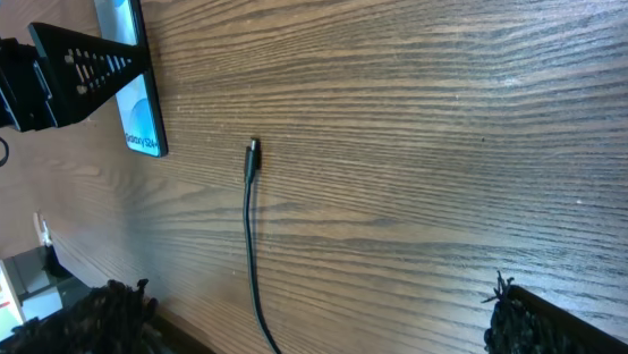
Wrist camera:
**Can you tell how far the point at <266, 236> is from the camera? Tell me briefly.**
In this image, the depth of the point at <266, 236> is roughly 0.288m.

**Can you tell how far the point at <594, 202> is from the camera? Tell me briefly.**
In this image, the depth of the point at <594, 202> is roughly 0.140m.

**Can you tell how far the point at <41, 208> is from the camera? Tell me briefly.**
In this image, the depth of the point at <41, 208> is roughly 0.840m.

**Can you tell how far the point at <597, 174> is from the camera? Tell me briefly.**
In this image, the depth of the point at <597, 174> is roughly 0.137m.

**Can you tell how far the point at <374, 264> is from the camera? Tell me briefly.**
In this image, the depth of the point at <374, 264> is roughly 0.224m.

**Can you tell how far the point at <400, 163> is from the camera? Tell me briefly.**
In this image, the depth of the point at <400, 163> is roughly 0.192m.

